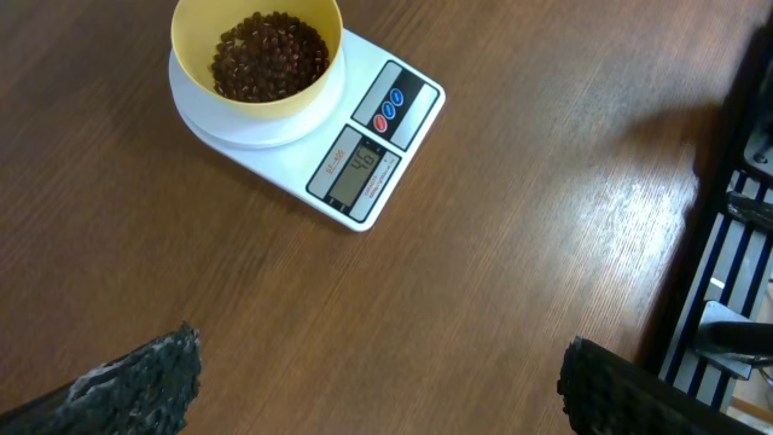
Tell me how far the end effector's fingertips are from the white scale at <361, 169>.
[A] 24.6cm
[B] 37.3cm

A

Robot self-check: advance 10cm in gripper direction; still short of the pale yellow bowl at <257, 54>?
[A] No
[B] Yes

B

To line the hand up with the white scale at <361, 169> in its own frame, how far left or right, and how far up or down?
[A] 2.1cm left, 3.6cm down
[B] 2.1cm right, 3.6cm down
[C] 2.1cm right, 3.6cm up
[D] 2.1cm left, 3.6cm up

A

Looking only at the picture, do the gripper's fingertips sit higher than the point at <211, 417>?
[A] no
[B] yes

B

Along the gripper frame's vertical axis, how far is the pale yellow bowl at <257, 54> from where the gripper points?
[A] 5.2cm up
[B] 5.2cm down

A

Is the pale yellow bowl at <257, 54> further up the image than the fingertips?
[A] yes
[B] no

A

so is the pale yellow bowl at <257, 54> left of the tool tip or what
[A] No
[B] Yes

B

